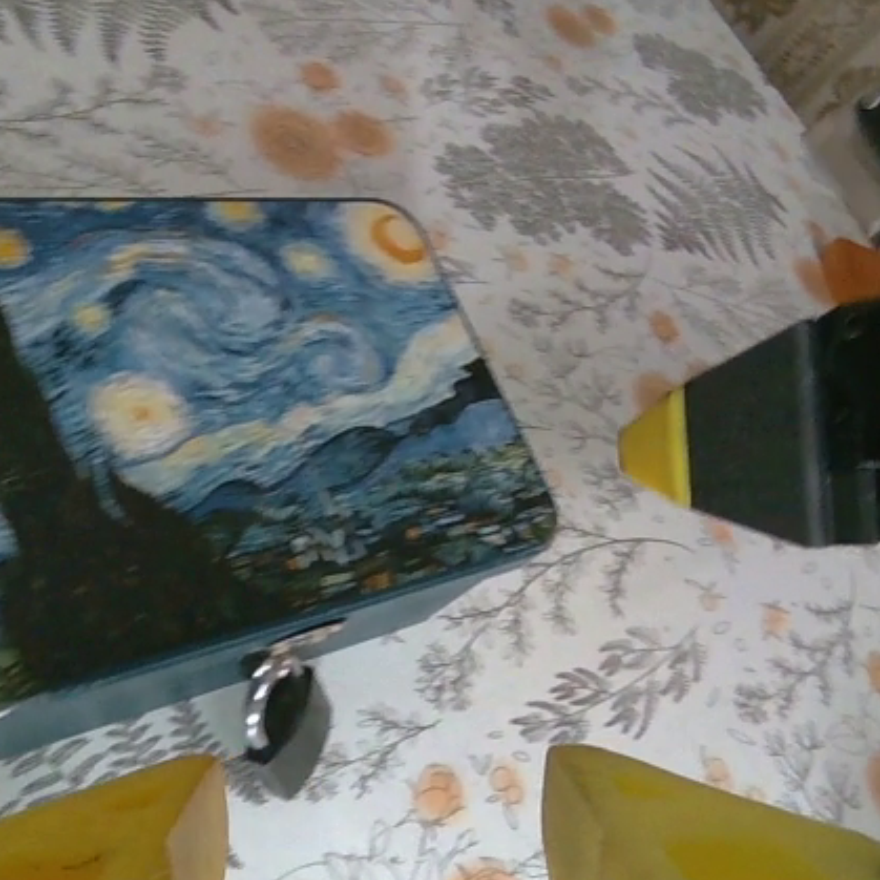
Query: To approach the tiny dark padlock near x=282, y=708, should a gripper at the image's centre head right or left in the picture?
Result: Left
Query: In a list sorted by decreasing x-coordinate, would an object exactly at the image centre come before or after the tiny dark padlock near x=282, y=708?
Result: Before
